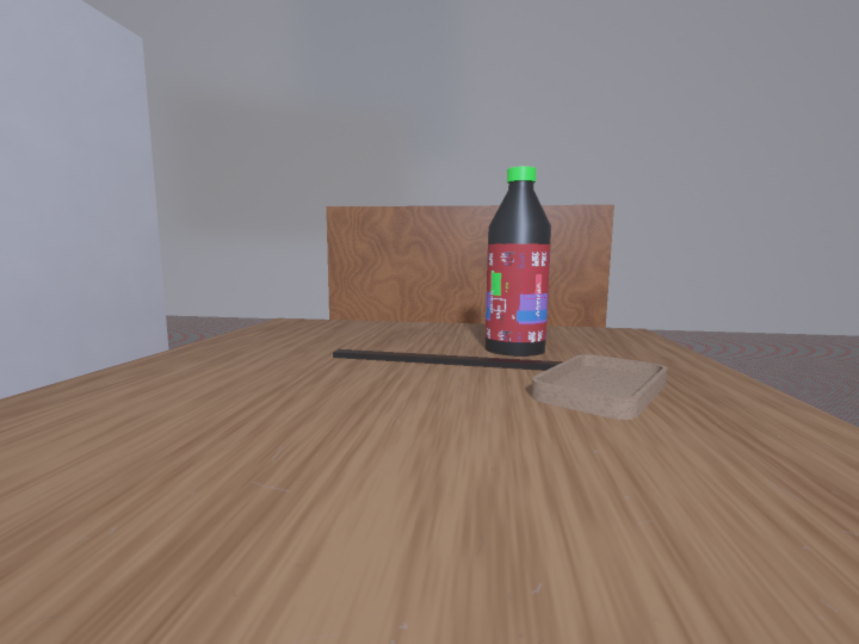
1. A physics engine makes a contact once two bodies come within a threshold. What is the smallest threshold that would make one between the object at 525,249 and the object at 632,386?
0.060 m
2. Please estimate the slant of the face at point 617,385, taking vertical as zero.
90 degrees
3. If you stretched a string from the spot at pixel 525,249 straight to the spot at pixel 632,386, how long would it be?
0.168 m
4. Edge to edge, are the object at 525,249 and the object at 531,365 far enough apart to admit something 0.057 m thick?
no
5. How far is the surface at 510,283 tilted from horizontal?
90 degrees
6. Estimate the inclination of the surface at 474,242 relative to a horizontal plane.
90 degrees
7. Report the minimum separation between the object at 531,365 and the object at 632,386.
0.006 m
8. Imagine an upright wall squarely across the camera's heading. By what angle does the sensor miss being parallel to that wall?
9 degrees
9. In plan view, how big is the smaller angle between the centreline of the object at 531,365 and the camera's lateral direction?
12 degrees
